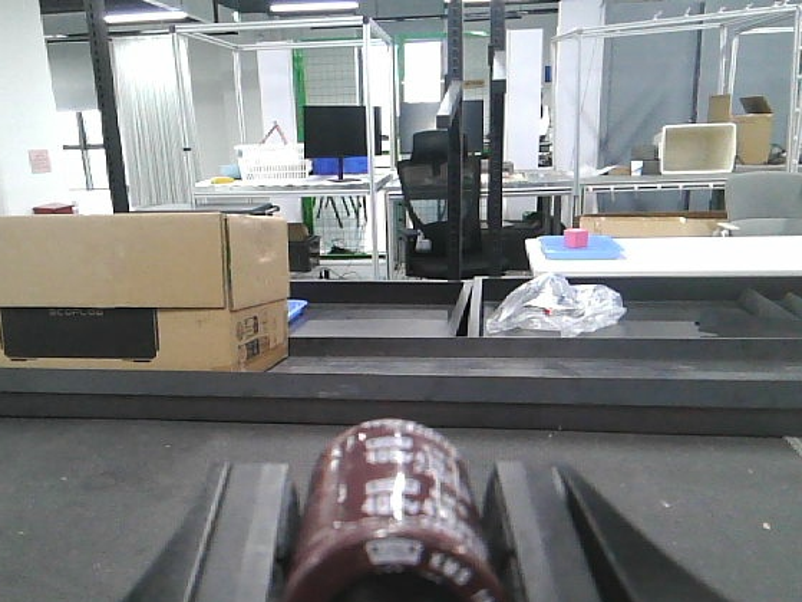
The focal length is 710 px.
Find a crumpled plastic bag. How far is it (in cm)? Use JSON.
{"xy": [555, 305], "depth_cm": 145.5}
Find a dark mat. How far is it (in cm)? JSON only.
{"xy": [75, 517], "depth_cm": 75.5}
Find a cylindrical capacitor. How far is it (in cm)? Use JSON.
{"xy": [392, 548], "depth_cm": 8.8}
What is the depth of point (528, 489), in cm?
10.4
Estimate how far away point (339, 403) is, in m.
0.932
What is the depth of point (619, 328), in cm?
145.8
